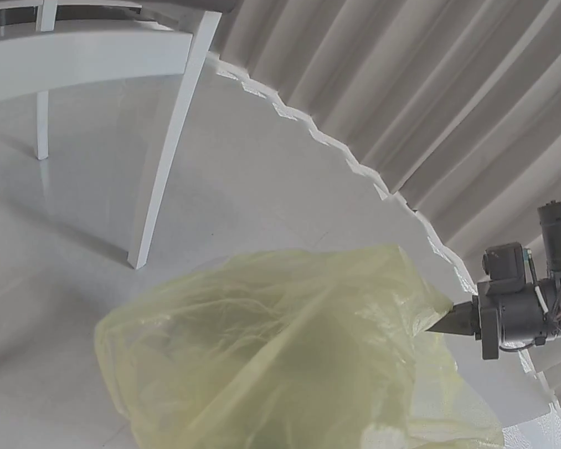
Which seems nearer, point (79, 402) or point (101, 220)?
point (79, 402)

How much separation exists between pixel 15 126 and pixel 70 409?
0.712 m

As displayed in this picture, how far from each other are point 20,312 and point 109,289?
0.153 m

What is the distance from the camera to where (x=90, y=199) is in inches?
20.49

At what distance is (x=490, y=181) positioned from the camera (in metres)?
1.115

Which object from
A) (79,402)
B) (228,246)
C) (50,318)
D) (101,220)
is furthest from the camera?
(228,246)

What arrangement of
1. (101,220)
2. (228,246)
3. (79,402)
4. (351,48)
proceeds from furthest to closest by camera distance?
(351,48), (228,246), (101,220), (79,402)

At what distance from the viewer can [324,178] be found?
1.096 m

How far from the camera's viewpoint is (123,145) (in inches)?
27.00

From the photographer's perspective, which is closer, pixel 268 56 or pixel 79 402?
pixel 79 402

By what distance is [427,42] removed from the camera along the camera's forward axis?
3.430 feet

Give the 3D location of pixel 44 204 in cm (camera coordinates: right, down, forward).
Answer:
(-46.3, -5.7, 45.4)

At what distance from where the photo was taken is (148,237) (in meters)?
0.433

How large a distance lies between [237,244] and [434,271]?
0.847 metres

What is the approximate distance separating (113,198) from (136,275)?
0.662 ft

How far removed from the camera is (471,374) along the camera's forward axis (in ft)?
2.691

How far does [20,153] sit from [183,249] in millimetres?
464

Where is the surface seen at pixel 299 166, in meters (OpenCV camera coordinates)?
(0.073, -0.216, 1.071)

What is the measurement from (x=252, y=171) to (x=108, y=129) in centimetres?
43.7

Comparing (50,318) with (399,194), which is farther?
(399,194)

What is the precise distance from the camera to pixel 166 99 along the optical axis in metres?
0.289

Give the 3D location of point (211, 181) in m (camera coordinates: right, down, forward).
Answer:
(-0.182, -0.118, 0.754)

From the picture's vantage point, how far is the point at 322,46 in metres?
1.204
